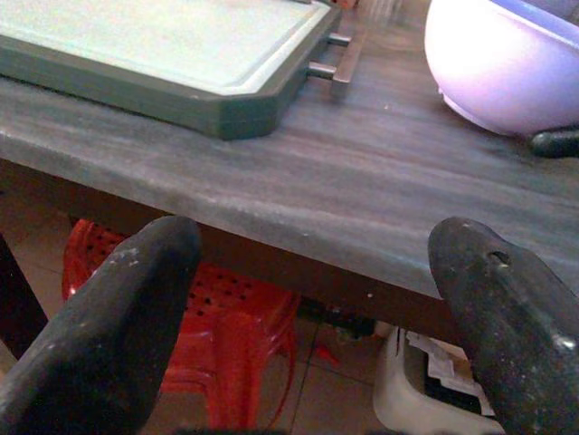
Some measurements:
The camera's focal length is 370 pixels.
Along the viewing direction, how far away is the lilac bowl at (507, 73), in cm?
It's 20.6 cm away.
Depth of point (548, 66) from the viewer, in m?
Point (548, 66) sits about 0.193 m away.
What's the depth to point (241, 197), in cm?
The camera is 15.9 cm from point (241, 197).
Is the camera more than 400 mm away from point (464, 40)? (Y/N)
N.
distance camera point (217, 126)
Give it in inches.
Roughly 7.1 in.
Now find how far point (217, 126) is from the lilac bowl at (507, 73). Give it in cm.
Best guess: 16.4 cm.
